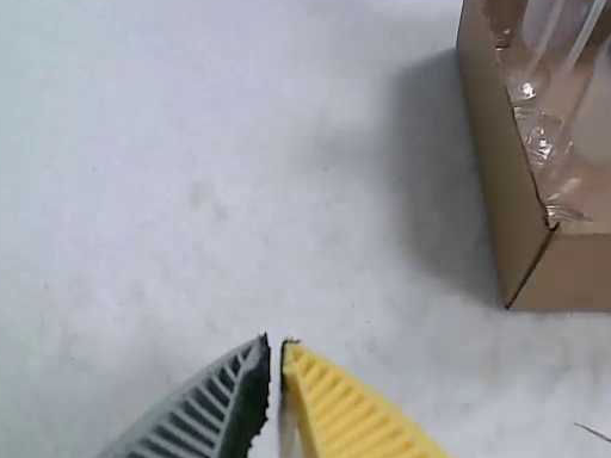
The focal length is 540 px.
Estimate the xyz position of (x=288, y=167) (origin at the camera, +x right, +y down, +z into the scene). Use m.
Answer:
(-0.008, -0.027, 0.240)

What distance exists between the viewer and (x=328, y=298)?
0.20m

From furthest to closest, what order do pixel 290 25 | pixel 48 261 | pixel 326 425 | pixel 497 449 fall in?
1. pixel 290 25
2. pixel 48 261
3. pixel 497 449
4. pixel 326 425

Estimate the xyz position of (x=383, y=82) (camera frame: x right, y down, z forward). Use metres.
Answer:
(0.039, -0.072, 0.270)

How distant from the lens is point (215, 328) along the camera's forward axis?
0.640 feet

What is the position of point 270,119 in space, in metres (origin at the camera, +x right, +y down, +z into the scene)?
(-0.017, -0.052, 0.258)

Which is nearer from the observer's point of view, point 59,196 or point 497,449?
point 497,449

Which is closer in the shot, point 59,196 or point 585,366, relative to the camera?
point 585,366

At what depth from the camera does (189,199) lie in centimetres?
23.2

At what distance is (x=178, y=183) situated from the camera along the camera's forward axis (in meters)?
0.24

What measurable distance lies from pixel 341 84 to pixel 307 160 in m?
0.05

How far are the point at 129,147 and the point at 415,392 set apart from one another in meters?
0.17

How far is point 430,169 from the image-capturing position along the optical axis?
0.773ft

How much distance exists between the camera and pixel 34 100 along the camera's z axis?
276mm

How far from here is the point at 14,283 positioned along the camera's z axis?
212mm

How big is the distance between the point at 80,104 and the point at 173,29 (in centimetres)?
7.0

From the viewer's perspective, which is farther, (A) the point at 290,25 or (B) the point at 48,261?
(A) the point at 290,25

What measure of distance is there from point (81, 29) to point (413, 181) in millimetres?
210

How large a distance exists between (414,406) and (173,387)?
0.268 feet

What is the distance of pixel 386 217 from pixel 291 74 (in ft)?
0.33

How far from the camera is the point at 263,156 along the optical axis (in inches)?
9.64

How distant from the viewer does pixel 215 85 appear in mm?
275

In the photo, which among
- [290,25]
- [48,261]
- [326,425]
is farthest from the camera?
[290,25]
